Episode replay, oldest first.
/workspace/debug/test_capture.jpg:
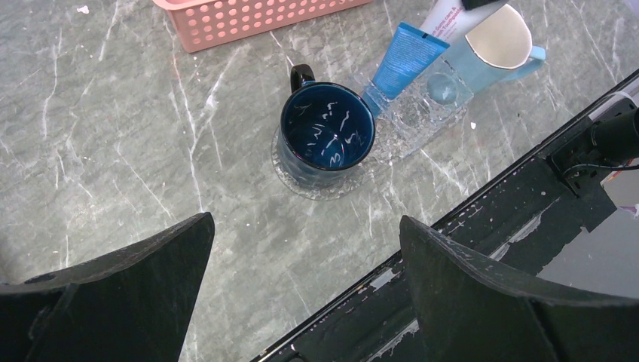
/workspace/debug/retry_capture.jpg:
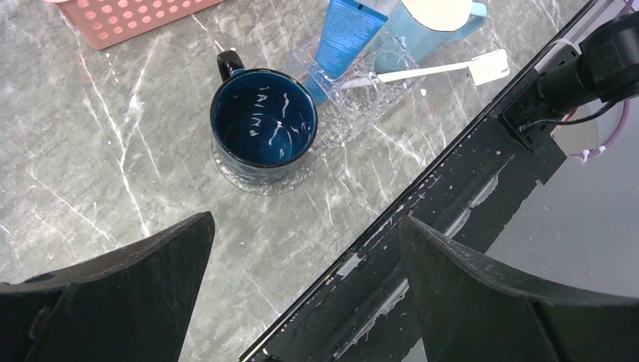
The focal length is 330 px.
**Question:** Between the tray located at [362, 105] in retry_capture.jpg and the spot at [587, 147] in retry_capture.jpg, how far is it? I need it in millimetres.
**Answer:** 390 millimetres.

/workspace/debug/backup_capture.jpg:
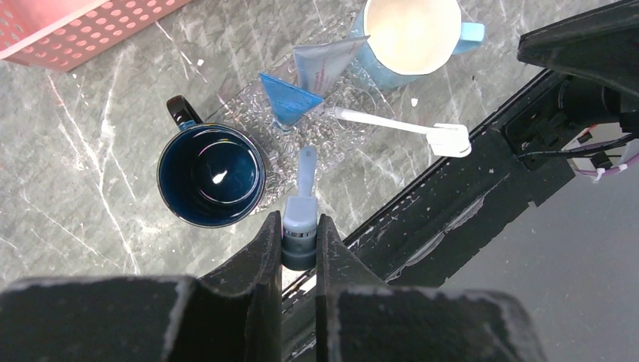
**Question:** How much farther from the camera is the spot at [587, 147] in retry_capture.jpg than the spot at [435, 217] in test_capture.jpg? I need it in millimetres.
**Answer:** 78 millimetres.

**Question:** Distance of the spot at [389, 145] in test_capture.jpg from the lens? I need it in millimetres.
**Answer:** 394 millimetres.

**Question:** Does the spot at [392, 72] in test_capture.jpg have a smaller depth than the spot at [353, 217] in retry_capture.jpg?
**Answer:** Yes.

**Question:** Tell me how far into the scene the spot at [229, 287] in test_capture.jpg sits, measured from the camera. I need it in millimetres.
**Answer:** 333 millimetres.

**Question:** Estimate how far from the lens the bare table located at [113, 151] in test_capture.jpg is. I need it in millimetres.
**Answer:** 343 millimetres.

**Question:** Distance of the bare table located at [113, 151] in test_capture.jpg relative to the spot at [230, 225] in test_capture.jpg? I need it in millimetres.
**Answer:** 148 millimetres.

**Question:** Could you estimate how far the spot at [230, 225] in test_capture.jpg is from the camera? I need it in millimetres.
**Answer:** 349 millimetres.

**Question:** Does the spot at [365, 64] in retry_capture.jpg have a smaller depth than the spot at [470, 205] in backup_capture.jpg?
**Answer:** Yes.

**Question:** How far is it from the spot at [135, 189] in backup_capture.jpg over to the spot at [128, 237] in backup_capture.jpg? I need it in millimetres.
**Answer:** 54 millimetres.

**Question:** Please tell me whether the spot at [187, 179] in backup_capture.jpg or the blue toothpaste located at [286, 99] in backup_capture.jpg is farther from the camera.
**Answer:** The spot at [187, 179] in backup_capture.jpg.

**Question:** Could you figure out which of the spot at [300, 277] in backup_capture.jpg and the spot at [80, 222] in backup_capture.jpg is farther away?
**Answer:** The spot at [80, 222] in backup_capture.jpg.

